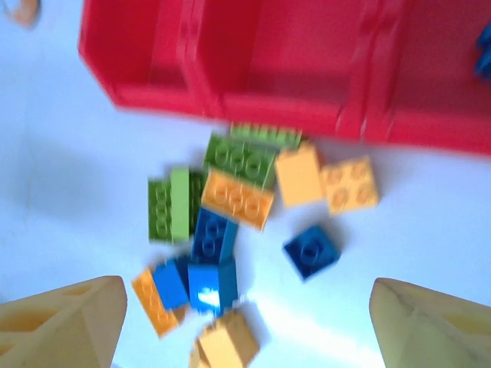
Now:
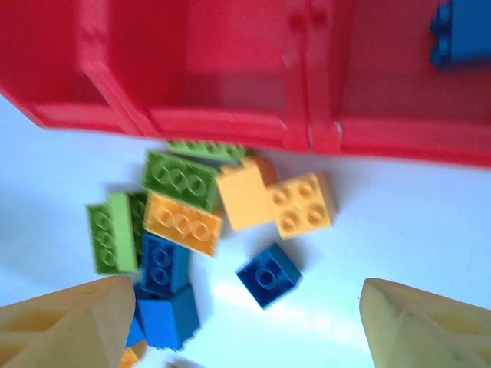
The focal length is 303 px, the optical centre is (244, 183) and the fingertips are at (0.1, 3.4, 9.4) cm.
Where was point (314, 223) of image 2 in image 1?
[361, 202]
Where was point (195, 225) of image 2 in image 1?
[247, 202]
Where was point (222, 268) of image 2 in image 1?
[265, 245]
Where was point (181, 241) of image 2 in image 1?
[232, 217]
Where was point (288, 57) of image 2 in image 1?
[356, 53]
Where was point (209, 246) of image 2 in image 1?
[258, 221]
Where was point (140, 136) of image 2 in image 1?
[209, 119]
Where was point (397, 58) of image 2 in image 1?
[444, 67]
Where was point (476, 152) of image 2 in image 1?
out of view
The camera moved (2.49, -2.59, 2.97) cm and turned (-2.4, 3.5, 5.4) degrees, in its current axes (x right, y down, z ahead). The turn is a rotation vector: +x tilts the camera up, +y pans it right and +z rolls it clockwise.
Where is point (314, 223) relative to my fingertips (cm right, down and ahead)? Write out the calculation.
Same point in image 1: (361, 202)
Lens distortion: small
Corrected for the turn = (361, 202) rotated by (2.4, -3.5, -5.4) degrees = (341, 179)
Parallax in y = 179 - 223 = -44 px
Pixels from centre = 179 - 183 = -4 px
Depth = (focal length * move down - pixels from centre * move ahead) / parallax = (303 * (-2.59) - (-4) * 2.97) / (-44) = (-784.77 - (-11.88)) / (-44) = -772.89 / (-44) = 17.6 cm
Right of the camera = (x - centre x) * depth / focal length = (314 - 244) * 17.6 / 303 = 4.1 cm
Down from the camera = (y - centre y) * depth / focal length = (223 - 183) * 17.6 / 303 = 2.3 cm
Offset = (right, down, depth) - fingertips = (4.1, 2.3, 17.6) - (0.1, 3.4, 9.4) = (4.0, -1.1, 8.2) cm
Would the fingertips close on that exact spot? no
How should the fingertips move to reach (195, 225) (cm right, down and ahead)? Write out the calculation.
Same point in image 1: (247, 202)
Lens distortion: small
Corrected for the turn = (247, 202) rotated by (2.4, -3.5, -5.4) degrees = (230, 190)
Parallax in x = 230 - 195 = 35 px
Pixels from centre = 230 - 244 = -14 px
Depth = (focal length * move right - pixels from centre * move ahead) / parallax = (303 * 2.49 - (-14) * 2.97) / 35 = (754.47 - (-41.58)) / 35 = 796.05 / 35 = 22.7 cm
Right of the camera = (x - centre x) * depth / focal length = (195 - 244) * 22.7 / 303 = -3.7 cm
Down from the camera = (y - centre y) * depth / focal length = (225 - 183) * 22.7 / 303 = 3.1 cm
Offset = (right, down, depth) - fingertips = (-3.7, 3.1, 22.7) - (0.1, 3.4, 9.4) = (-3.8, -0.3, 13.3) cm
Would the fingertips close on that exact spot? no
